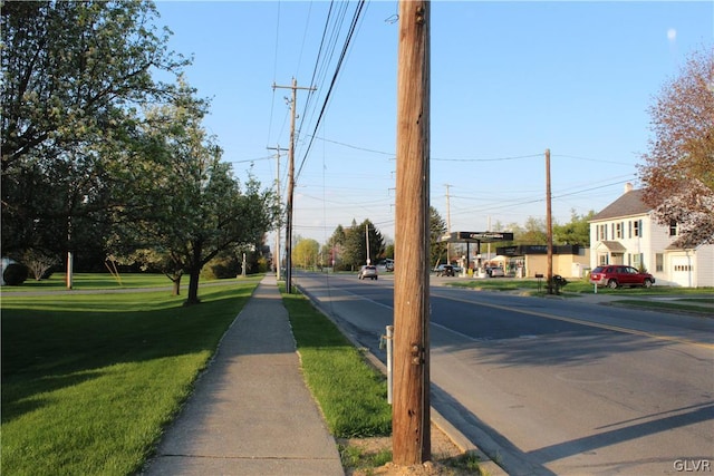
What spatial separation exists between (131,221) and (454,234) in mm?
59527

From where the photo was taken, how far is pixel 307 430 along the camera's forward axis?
5656 millimetres

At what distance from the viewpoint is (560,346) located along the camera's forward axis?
1187 cm

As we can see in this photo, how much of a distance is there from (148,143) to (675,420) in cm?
911

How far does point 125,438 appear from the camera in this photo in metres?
5.05

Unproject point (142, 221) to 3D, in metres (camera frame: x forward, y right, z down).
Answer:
(11.54, -4.27, -0.33)

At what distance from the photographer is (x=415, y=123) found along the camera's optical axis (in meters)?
4.71

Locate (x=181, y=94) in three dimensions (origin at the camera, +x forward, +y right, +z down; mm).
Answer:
(11609, -3518, -2882)

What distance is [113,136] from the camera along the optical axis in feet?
32.5

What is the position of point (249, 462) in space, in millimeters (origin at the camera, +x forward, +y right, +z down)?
(4754, -883, 1839)

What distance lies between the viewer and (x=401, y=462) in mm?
4648

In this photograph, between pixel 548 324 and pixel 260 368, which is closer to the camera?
pixel 260 368

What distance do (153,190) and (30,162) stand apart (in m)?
2.07

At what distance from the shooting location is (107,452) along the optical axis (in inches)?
186

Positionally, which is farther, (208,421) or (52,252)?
(52,252)

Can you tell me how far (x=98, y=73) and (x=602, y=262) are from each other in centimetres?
4921

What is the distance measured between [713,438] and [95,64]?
10128 mm

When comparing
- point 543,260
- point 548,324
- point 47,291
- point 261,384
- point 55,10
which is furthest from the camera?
point 543,260

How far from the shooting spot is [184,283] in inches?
1923

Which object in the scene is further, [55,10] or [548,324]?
[548,324]

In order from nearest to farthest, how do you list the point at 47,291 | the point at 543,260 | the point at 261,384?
the point at 261,384, the point at 47,291, the point at 543,260

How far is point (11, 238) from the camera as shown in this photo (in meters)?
10.2

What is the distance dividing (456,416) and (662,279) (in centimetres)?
4396
